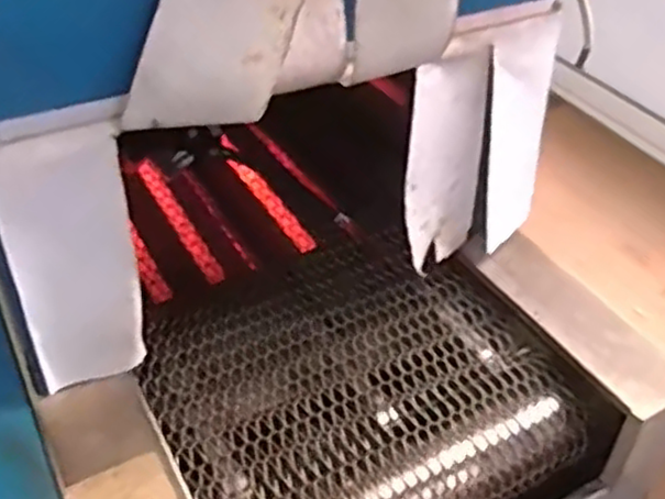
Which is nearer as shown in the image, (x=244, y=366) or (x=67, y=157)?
(x=67, y=157)

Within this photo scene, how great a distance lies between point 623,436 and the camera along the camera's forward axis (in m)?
0.577

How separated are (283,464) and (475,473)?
14.3cm

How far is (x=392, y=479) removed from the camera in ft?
1.807

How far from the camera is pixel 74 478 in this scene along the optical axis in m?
0.499

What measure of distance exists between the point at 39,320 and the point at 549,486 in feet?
1.318

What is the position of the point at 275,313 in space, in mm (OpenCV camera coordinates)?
(-49, 55, 657)

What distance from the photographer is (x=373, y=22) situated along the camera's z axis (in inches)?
18.93

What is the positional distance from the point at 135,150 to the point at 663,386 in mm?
531

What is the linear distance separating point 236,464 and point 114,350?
121 millimetres

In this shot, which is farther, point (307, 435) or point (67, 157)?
point (307, 435)

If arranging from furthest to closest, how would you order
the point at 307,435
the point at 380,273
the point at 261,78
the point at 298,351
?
the point at 380,273 > the point at 298,351 > the point at 307,435 > the point at 261,78

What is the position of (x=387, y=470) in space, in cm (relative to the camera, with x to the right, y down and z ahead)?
(4.0, 15.9, 55.2)

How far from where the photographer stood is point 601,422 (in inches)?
24.50

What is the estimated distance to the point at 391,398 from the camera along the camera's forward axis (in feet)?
1.953

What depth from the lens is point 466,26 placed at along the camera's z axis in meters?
0.552

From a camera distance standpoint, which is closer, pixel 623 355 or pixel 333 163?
pixel 623 355

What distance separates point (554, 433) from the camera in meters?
0.598

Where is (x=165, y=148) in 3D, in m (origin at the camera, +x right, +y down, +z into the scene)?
(-0.169, -0.103, 0.765)

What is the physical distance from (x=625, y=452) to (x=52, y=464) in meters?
0.415

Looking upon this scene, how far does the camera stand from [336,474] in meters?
0.544

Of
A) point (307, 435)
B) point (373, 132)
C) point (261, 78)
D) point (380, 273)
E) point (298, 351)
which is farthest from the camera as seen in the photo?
point (373, 132)

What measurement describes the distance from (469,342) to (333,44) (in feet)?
0.956
